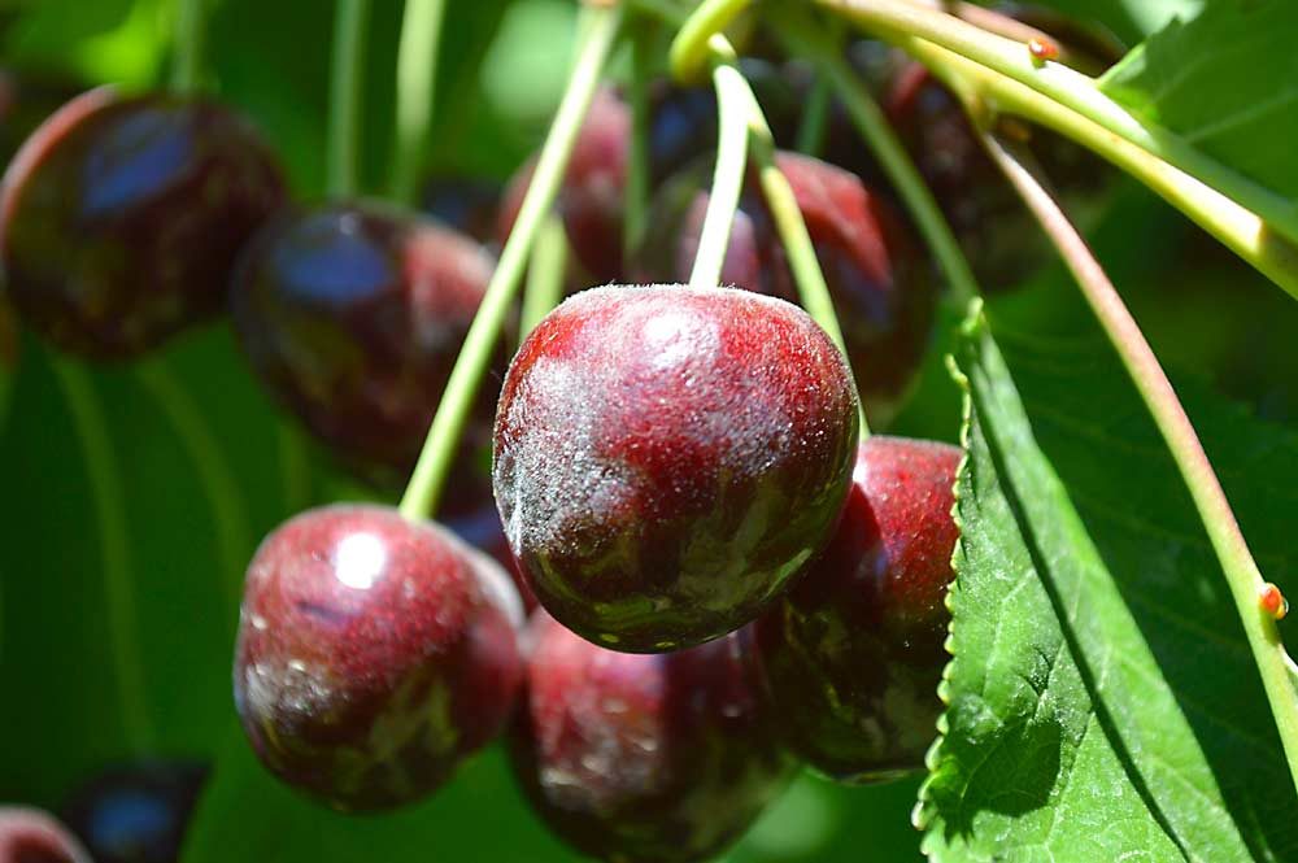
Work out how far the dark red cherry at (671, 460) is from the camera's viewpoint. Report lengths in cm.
16.2
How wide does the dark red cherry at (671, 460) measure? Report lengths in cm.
2.5
